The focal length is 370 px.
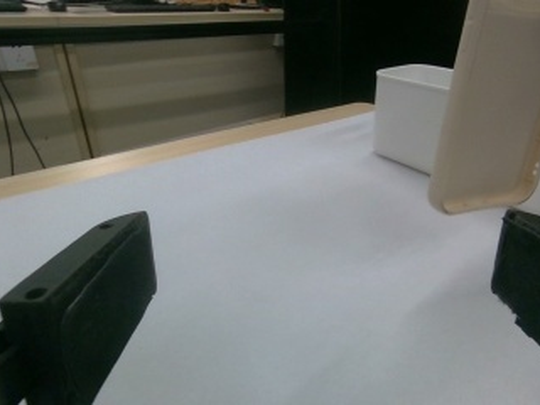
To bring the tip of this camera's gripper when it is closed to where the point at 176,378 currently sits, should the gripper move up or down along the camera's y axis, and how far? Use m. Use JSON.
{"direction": "down", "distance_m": 0.082}

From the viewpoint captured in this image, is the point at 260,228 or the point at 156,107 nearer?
the point at 260,228

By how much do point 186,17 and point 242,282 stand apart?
117.1cm

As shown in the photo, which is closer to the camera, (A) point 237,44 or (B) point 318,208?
(B) point 318,208

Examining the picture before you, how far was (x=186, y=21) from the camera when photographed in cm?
112.2

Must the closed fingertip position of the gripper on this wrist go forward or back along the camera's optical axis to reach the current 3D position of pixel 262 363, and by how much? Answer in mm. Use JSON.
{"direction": "forward", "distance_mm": 83}

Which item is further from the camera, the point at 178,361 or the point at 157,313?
the point at 157,313

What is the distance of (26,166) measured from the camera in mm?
1299

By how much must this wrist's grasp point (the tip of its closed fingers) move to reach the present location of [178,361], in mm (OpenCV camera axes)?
(-63, 77, 83)

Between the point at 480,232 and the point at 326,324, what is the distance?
0.173 meters

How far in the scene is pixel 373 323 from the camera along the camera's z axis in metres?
0.219

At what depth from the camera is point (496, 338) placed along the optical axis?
0.688 feet

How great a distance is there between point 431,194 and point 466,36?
0.087 m

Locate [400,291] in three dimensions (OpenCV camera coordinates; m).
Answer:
(0.088, 0.060, 0.243)

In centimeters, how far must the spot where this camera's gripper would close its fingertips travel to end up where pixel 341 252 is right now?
17.2

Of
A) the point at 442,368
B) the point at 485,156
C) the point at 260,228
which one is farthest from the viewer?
the point at 260,228

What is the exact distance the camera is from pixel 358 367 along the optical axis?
0.194 metres

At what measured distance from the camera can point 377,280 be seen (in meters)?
0.251

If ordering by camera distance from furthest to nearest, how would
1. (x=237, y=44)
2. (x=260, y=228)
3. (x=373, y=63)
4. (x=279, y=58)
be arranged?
(x=279, y=58), (x=237, y=44), (x=373, y=63), (x=260, y=228)

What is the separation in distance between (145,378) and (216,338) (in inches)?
1.62

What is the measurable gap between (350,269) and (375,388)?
91 millimetres

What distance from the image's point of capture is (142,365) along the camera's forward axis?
0.194 m

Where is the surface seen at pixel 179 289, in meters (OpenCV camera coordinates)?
(-0.059, 0.057, 0.242)

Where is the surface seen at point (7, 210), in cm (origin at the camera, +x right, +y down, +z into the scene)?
(-22.2, 0.7, 31.8)

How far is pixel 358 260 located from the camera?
269 mm

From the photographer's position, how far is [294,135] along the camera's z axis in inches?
19.03
